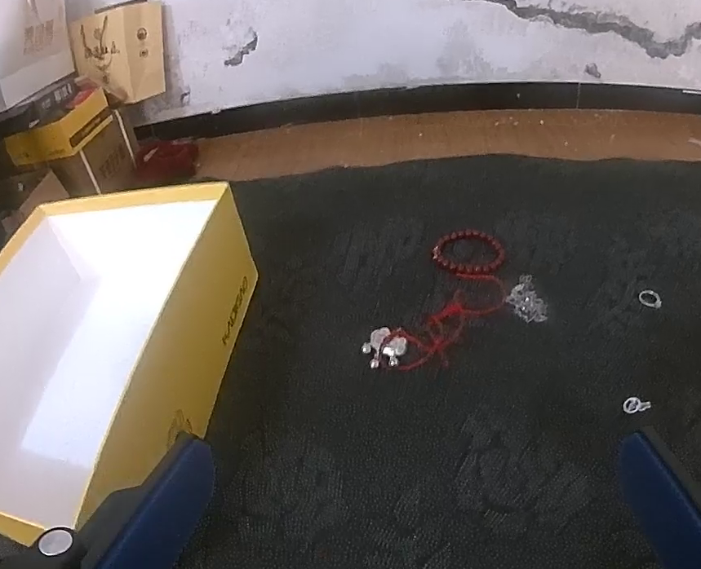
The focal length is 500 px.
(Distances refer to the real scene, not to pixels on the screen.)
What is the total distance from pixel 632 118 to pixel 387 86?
89.1cm

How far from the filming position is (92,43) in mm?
1379

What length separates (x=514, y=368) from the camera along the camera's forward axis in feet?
1.18

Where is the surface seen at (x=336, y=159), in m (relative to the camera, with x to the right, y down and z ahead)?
(-0.047, -0.384, 1.507)

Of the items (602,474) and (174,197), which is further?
(174,197)

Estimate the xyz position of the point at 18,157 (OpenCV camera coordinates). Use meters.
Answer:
(-1.027, -0.383, 1.250)

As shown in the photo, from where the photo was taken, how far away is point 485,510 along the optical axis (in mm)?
286

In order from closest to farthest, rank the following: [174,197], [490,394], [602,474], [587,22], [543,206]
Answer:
[602,474], [490,394], [174,197], [543,206], [587,22]

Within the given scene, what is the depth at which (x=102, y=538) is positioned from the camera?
0.07 m

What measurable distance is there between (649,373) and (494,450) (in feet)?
0.47

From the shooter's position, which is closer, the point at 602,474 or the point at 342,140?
the point at 602,474

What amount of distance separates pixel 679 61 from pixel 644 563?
1.83 metres

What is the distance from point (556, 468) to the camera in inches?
11.69

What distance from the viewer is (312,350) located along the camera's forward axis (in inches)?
15.93

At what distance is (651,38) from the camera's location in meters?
1.37

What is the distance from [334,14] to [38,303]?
1364 mm

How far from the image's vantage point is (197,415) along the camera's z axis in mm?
346

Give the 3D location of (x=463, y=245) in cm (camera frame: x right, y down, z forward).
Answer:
(10.8, -3.8, 47.2)

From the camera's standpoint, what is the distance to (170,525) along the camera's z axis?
8.9 cm

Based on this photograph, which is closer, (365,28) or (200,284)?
(200,284)

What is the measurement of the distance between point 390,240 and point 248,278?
5.64 inches

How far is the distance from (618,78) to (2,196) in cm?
208.2

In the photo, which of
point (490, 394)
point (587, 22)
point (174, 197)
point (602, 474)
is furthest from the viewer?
point (587, 22)
